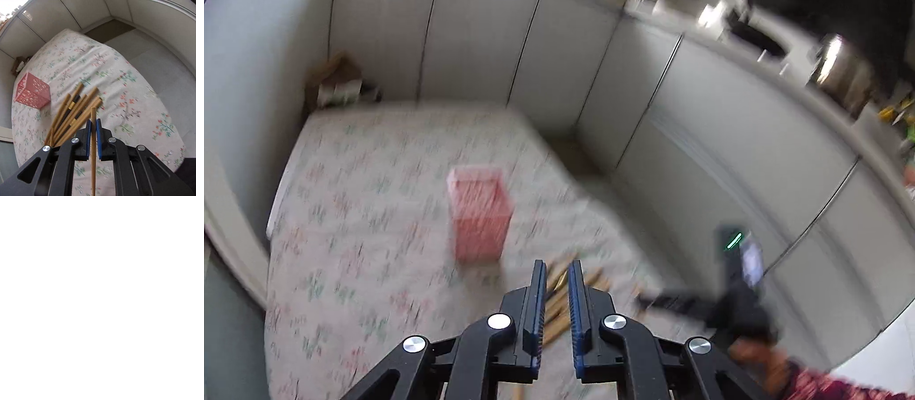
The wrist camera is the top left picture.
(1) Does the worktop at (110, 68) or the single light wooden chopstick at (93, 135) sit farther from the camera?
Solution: the worktop
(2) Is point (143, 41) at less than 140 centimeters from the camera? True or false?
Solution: true
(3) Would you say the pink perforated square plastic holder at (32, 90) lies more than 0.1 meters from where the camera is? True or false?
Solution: true
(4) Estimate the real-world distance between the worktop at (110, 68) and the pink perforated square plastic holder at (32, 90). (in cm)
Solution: 19.7 centimeters
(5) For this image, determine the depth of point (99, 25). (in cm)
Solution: 83.1 centimeters
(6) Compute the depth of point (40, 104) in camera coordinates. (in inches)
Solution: 9.0 inches
